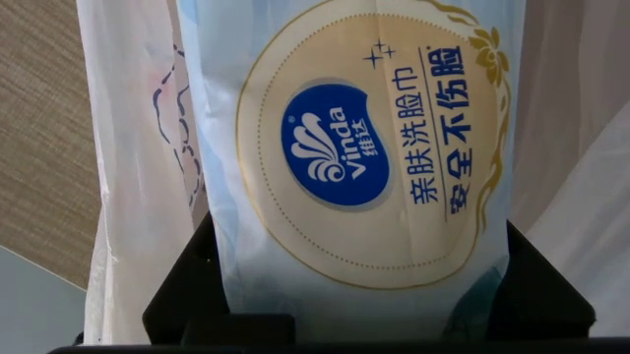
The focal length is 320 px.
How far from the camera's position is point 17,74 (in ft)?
0.58

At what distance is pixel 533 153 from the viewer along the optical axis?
22.3 cm

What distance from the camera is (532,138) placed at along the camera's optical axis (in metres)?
0.22

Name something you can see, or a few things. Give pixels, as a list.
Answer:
- pale blue tissue pack (363,147)

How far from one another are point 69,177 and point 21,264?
5.3 cm

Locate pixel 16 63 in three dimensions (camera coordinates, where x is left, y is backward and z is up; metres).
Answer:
(0.163, -0.176, 0.061)

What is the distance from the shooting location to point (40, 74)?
0.582 feet

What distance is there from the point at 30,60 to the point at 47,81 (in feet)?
0.05

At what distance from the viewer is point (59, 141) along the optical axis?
17.8 cm

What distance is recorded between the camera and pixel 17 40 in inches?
6.92

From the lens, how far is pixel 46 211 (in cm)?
17.7

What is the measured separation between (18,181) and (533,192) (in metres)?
0.32

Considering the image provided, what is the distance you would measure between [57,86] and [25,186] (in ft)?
0.19

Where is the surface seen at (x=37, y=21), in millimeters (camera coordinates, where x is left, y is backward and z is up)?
(153, -178, 85)

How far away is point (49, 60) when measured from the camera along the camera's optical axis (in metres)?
0.18
